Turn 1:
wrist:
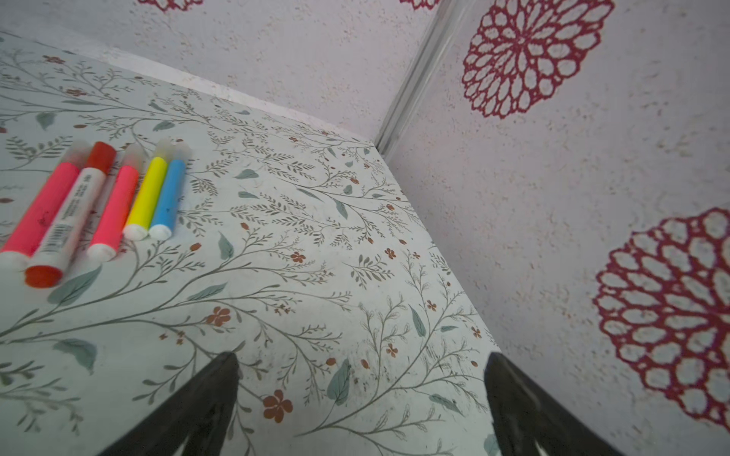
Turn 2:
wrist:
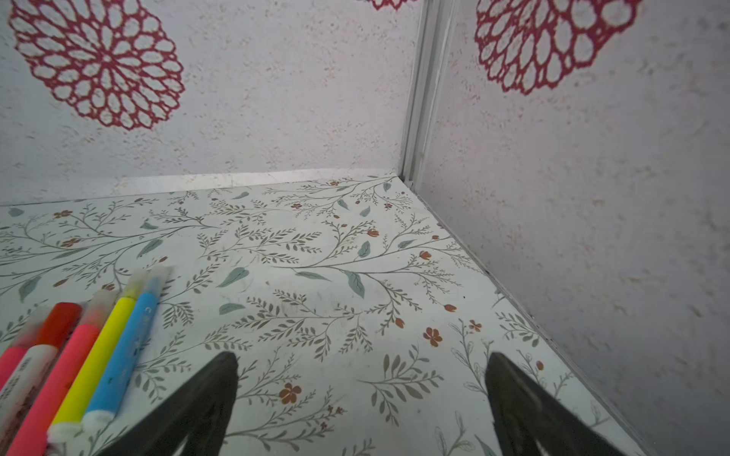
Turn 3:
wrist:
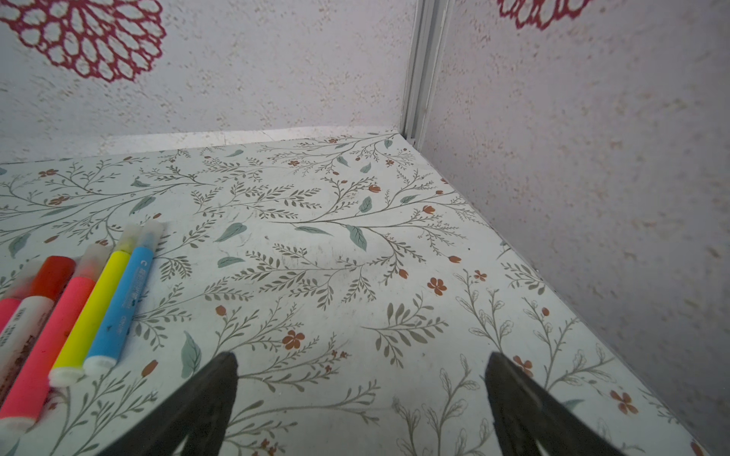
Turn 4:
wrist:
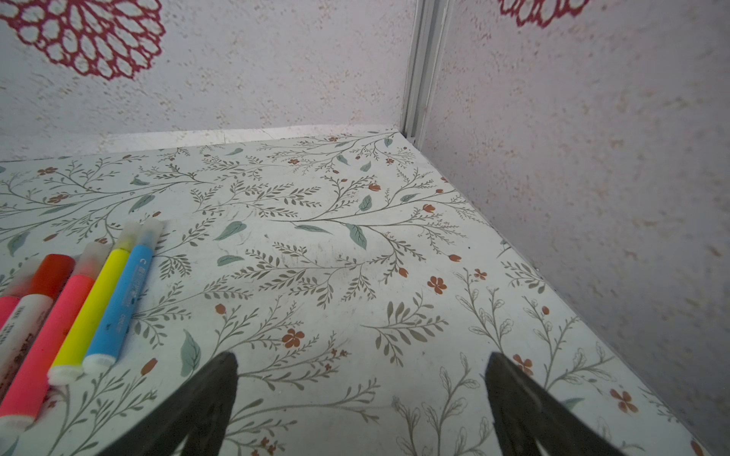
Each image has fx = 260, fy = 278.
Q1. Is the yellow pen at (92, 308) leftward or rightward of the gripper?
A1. Left, no doubt.

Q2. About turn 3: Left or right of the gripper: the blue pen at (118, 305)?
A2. Confirmed: left.

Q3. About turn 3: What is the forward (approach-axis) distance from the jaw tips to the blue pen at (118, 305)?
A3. Something like 8.0cm.

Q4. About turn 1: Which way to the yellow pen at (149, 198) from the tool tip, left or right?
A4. My answer: left.

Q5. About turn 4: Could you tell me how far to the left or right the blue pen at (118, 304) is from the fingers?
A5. It's 17.5cm to the left.

